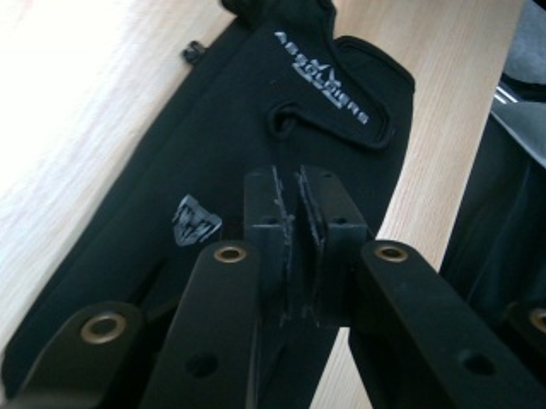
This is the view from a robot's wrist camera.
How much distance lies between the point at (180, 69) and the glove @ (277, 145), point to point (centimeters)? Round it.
Approximately 6 centimeters
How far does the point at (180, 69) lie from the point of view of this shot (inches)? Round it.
Approximately 7 inches
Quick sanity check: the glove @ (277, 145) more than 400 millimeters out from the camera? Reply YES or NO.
NO
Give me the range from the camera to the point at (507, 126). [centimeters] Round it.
Approximately 26 centimeters
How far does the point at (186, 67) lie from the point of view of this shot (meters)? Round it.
Approximately 0.17 meters
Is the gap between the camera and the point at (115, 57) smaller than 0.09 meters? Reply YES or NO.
NO
